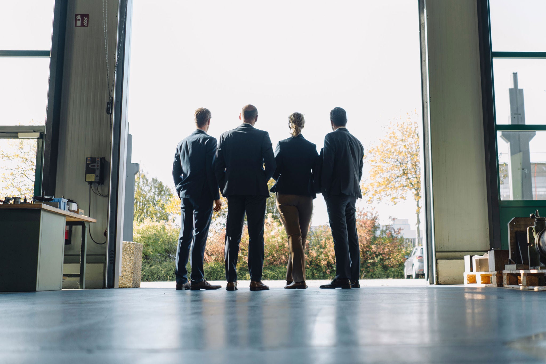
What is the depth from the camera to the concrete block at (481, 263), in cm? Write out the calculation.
Opposite edges: (472, 263), (488, 263)
Real size parallel to the image plane ≈ 18.5 cm
Size in pixels = 488 − 472 = 16 px
Focal length ≈ 460 px
Distance = focal length × real size ÷ size in pixels = 460 × 18.5 ÷ 16 = 531.9 cm
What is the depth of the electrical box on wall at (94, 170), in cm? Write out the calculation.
Opposite edges: (98, 157), (98, 184)
Real size parallel to the image plane ≈ 36.1 cm
Size in pixels = 184 − 157 = 27 px
Distance = focal length × real size ÷ size in pixels = 460 × 36.1 ÷ 27 = 615.0 cm
